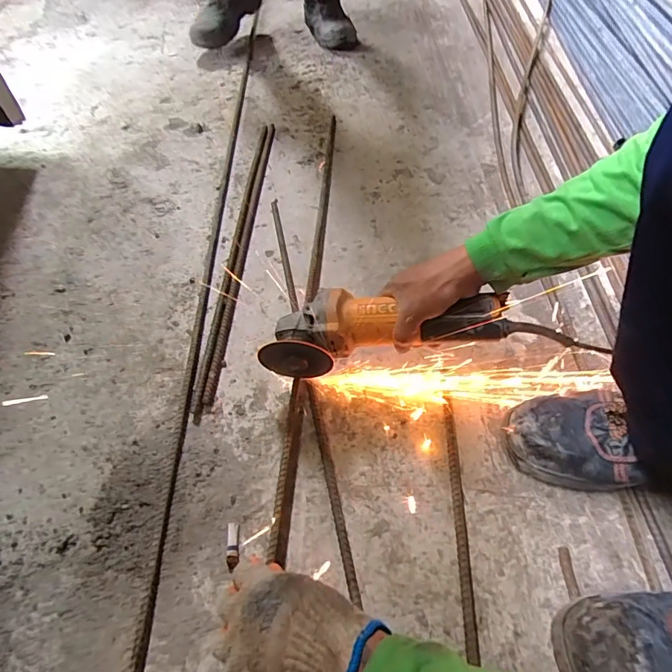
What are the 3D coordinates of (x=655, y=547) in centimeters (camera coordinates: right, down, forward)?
(32.7, 21.6, 46.3)

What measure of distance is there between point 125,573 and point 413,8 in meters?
1.605

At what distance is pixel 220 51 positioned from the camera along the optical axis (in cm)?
116.8

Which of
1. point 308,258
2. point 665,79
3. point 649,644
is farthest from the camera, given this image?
point 665,79

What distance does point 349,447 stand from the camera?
537 millimetres

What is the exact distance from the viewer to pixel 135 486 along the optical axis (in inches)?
19.75

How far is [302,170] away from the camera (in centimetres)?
88.4

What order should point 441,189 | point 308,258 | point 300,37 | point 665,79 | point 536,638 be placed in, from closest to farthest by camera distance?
point 536,638 → point 308,258 → point 441,189 → point 665,79 → point 300,37

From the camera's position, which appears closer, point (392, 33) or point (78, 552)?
point (78, 552)

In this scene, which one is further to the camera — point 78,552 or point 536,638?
point 78,552

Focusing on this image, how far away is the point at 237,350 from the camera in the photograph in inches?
24.62

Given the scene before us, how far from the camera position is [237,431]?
0.551m

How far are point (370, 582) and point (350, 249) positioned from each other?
1.601 ft

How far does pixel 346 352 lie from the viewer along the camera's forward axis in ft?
1.775

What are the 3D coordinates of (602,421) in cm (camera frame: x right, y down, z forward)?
(27.8, 8.9, 47.4)

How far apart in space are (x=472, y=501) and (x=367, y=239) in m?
0.442

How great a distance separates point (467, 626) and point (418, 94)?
105.1 centimetres

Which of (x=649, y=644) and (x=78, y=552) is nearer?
(x=649, y=644)

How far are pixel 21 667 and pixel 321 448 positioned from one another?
337 millimetres

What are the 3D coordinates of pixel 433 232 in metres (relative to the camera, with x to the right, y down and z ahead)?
(0.166, -0.174, 0.766)

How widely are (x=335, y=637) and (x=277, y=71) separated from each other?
1210 millimetres

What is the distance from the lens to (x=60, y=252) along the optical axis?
0.737 metres

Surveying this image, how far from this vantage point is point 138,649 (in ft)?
1.337
